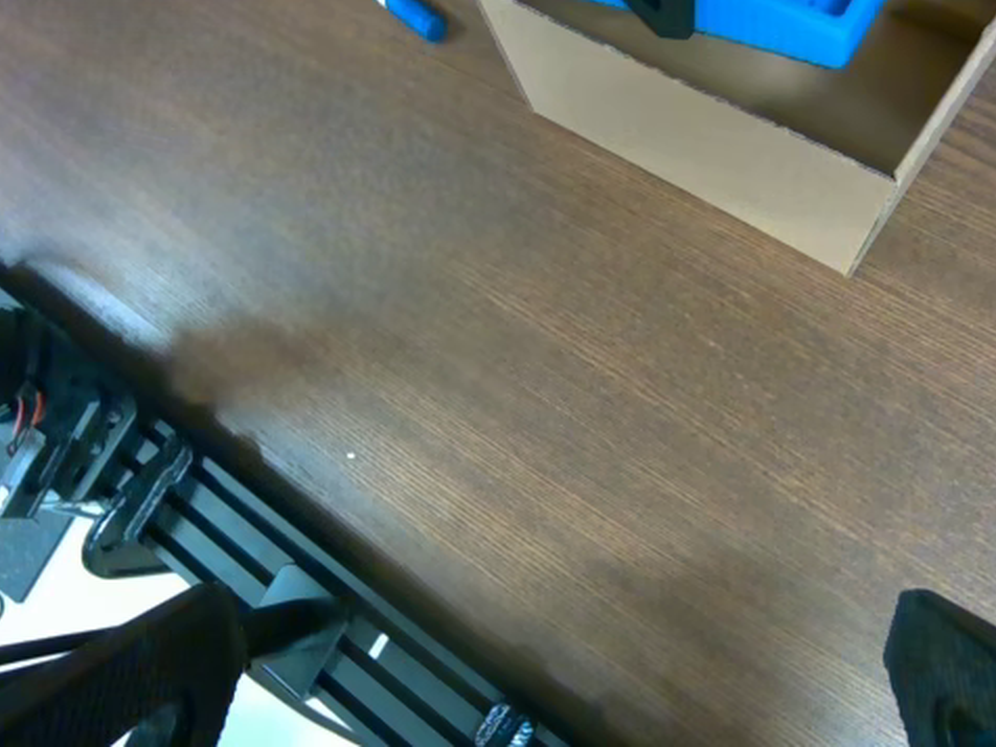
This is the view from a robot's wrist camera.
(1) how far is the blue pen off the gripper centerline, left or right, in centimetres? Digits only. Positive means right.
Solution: -7.9
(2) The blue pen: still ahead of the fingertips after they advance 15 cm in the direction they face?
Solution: yes
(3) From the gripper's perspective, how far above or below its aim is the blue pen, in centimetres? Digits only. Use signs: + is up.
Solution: +8.8
